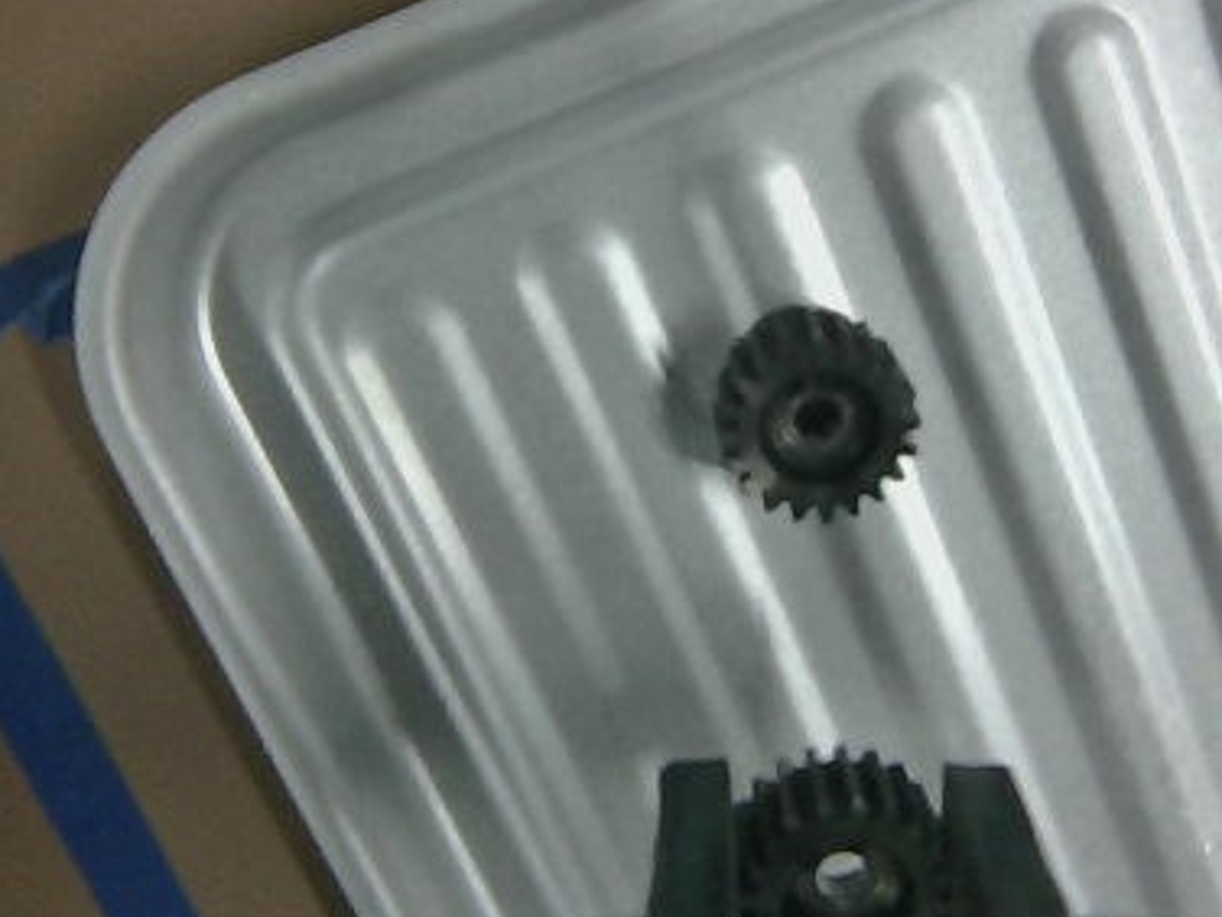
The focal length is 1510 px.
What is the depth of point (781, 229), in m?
0.164
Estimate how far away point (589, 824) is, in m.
0.178
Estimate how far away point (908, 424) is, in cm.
16.0
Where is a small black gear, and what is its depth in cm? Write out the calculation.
Location: (817, 414)
Endpoints: (755, 326), (869, 496)
Apparent size = sqrt((869 - 755)^2 + (496 - 326)^2) = 205 px
Real size: about 2.2 cm
Depth = focal length * real size / apparent size = 1510 * 2.2 / 205 = 16.2 cm
